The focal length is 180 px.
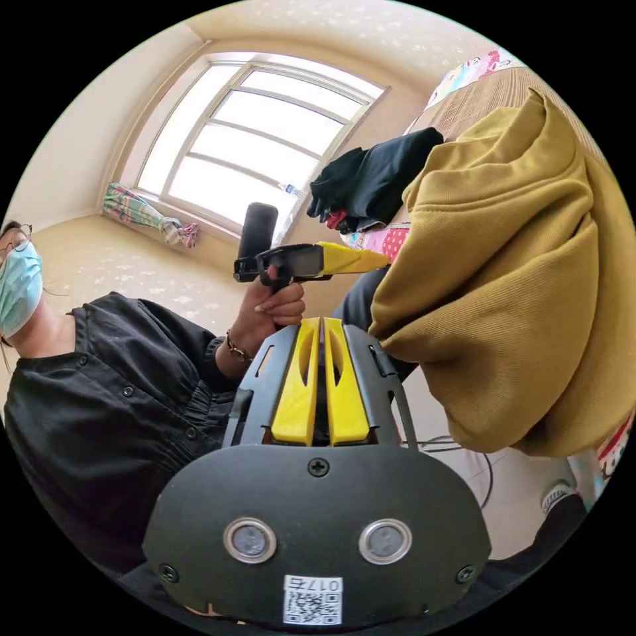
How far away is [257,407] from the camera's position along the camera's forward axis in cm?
6.6

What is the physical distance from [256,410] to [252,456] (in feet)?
0.070

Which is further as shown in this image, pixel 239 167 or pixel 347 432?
pixel 239 167

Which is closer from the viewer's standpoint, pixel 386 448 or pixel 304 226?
pixel 386 448

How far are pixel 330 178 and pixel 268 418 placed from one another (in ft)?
2.748

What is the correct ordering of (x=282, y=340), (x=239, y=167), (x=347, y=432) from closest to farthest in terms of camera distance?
(x=347, y=432), (x=282, y=340), (x=239, y=167)

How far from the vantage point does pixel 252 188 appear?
142.0 centimetres

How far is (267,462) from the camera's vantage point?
0.044 metres

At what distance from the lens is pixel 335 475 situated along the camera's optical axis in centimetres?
4.1

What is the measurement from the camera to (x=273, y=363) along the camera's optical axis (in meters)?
0.086

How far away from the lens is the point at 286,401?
0.228 ft

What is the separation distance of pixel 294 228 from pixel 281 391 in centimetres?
175.6

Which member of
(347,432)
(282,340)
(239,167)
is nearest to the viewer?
(347,432)

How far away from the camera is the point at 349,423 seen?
2.42 inches

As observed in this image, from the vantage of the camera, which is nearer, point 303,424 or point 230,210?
point 303,424

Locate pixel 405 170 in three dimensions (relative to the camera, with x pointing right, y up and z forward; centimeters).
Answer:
(24.5, 42.3, 37.0)

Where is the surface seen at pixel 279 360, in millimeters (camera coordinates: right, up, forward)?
(-18, -18, 87)

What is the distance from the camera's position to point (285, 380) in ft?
0.256

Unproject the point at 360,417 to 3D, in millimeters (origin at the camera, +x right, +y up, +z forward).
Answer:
(16, -35, 63)

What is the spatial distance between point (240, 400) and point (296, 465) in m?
0.037

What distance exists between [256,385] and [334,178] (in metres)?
0.818

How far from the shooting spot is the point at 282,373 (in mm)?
80

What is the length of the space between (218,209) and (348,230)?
155.9cm
